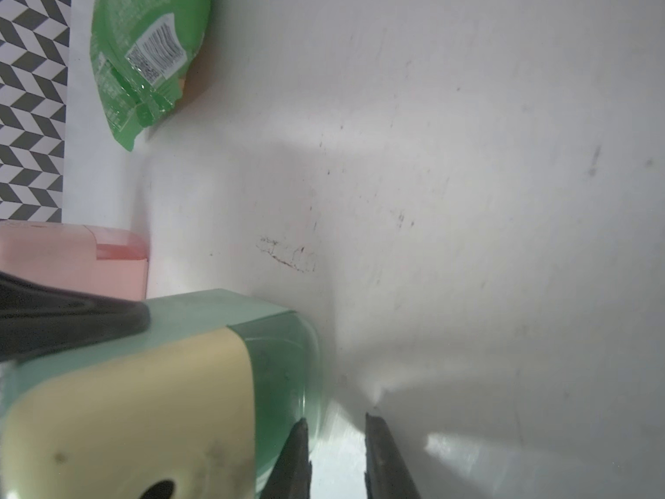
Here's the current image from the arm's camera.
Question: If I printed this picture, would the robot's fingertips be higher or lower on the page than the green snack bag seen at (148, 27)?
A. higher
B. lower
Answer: B

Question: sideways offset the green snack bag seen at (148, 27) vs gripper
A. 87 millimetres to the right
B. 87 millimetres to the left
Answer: B

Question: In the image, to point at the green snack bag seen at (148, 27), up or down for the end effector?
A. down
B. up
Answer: B

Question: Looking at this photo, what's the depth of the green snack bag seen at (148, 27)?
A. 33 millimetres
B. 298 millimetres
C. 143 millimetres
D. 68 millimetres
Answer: C

